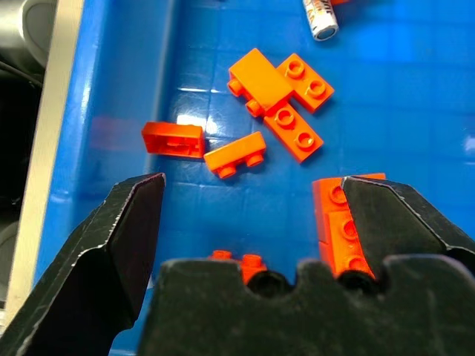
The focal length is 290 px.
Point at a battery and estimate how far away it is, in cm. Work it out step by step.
Pixel: (320, 15)
Opposite edges: (309, 21), (334, 14)
Size in pixels = sqrt((334 - 309)^2 + (21 - 14)^2) = 26 px
Real size: about 1.3 cm
Depth = focal length * real size / size in pixels = 290 * 1.3 / 26 = 14.5 cm
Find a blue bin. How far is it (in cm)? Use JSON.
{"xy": [154, 58], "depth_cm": 15.5}
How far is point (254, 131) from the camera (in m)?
0.163
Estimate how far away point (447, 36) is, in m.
0.170
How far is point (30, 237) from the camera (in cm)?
17.3
